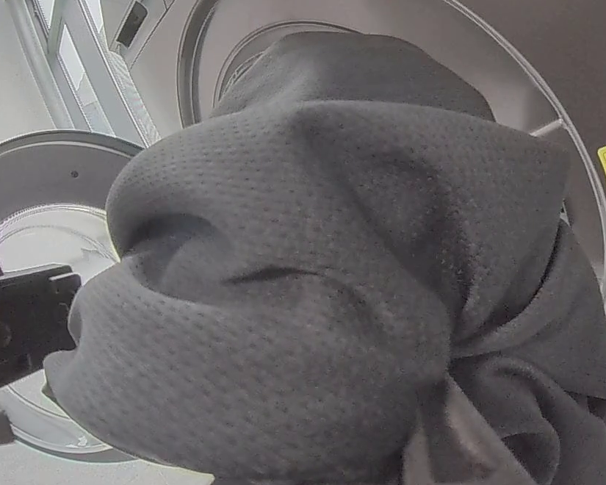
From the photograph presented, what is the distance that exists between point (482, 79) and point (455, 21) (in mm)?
34

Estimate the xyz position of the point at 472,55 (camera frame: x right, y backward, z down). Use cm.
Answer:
(8.5, -16.4, -9.2)

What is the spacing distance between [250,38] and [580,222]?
0.274 m

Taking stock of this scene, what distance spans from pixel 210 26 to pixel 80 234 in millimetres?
282

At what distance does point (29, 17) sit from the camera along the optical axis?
292.0 cm

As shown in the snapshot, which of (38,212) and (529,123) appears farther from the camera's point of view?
(38,212)

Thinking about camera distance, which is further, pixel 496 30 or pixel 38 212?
pixel 38 212

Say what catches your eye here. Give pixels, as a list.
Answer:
- cloth (309, 264)

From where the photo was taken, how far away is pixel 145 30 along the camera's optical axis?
377 millimetres

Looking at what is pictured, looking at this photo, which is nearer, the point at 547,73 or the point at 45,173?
the point at 547,73

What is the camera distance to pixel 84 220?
43.1 centimetres

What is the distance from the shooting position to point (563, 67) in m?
0.132

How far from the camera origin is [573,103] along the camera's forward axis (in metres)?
0.140

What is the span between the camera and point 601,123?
5.35 inches

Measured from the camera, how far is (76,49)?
2.318 meters

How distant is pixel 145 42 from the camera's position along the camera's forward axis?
39.3 cm

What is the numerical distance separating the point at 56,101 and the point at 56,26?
2.659 feet

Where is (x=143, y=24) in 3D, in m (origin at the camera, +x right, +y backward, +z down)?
(-0.190, -0.373, -0.231)
